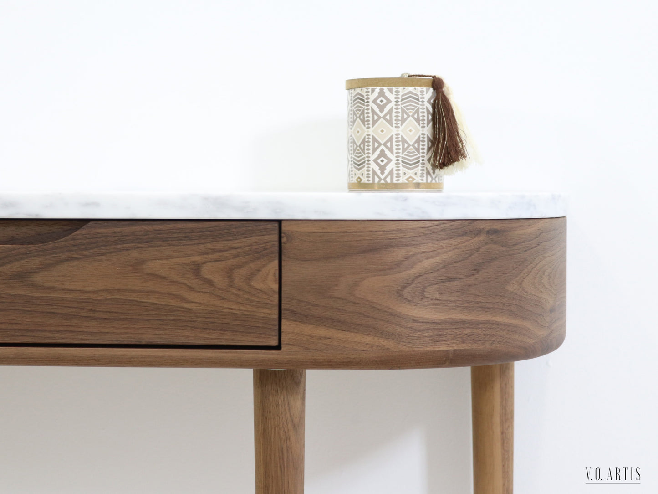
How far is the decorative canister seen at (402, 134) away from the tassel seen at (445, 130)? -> ~40 millimeters.
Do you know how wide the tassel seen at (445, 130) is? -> ~26 millimeters.
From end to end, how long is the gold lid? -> ~80 millimeters.
